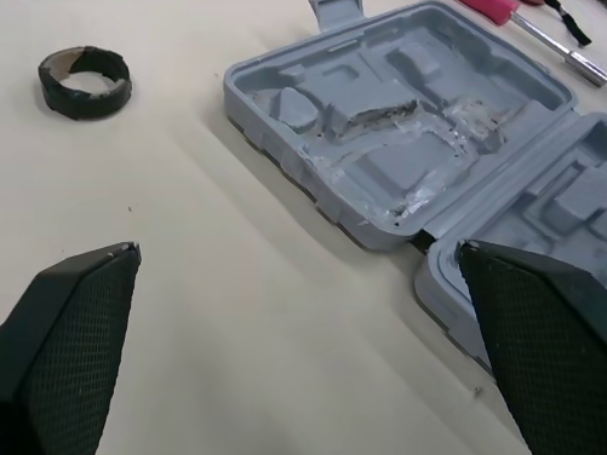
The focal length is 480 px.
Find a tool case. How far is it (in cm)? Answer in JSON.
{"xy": [424, 132], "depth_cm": 25.6}
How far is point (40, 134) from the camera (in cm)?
21.3
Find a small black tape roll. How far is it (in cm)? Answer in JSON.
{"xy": [76, 104], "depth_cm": 21.4}
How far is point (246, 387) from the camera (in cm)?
16.1
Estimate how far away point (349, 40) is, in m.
0.279
